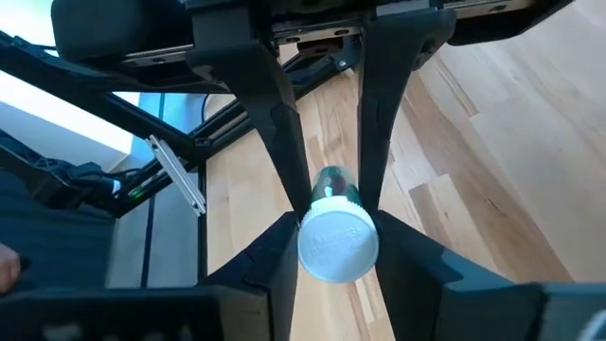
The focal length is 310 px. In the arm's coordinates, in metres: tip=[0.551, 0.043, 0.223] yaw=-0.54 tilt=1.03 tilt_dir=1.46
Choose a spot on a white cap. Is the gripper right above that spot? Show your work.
White cap: pixel (338, 244)
Spot straight below the gripper: (338, 222)
Error right in the image ≈ 0.005 m
Error up in the image ≈ -0.011 m
Image right, in the arm's axes = (cos(yaw), sin(yaw)) = (cos(-0.54), sin(-0.54)) = (0.858, -0.514)
Image up, in the arm's axes = (-sin(yaw), cos(yaw)) = (0.514, 0.858)
Move = error right × image right + error up × image up = 0.005 × (0.858, -0.514) + (-0.011) × (0.514, 0.858) = (-0.001, -0.012) m
New position = tip + move = (0.551, 0.043) + (-0.001, -0.012) = (0.550, 0.031) m
Length of the move = √((-0.001)² + (-0.012)²) = 0.012 m
Lined up (within 0.02 m)? 0.012 < 0.02, so yes
